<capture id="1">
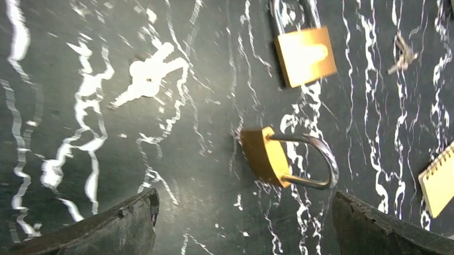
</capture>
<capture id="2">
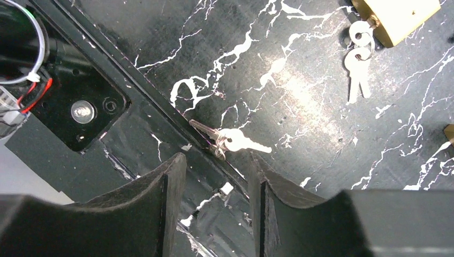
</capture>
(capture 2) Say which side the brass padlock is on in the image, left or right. right
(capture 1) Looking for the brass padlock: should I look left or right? right
